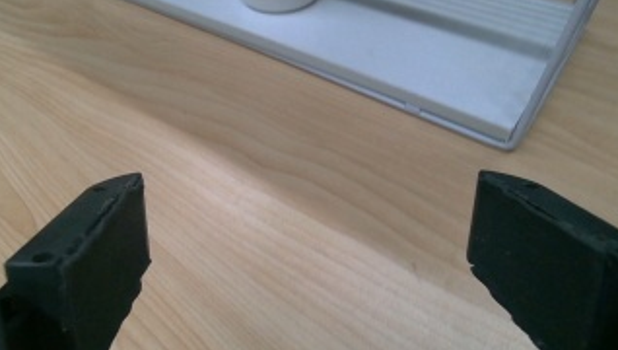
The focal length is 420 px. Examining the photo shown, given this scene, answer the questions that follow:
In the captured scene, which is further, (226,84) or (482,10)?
(482,10)

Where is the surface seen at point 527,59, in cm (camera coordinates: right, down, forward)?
(13.4, -7.2, 27.1)

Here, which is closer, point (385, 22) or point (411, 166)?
point (411, 166)

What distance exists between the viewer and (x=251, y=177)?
0.764 feet

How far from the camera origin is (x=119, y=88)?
281 mm

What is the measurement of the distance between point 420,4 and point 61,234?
1.019 ft

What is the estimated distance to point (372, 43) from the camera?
0.284m

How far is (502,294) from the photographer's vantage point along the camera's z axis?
8.8cm

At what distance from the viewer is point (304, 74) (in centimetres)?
29.1

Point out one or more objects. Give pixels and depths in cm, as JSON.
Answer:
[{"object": "tabletop", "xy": [181, 172], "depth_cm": 23.4}]

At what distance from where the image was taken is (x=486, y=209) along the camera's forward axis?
0.090 meters

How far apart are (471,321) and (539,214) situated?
0.123 metres

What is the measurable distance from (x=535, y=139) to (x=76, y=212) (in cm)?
25.2

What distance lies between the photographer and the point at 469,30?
0.293 metres

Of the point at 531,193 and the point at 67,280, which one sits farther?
the point at 531,193

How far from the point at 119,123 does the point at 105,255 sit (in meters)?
0.211

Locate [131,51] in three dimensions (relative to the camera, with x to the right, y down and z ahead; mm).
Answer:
(-137, -95, 311)

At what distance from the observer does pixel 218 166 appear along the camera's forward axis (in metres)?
0.237
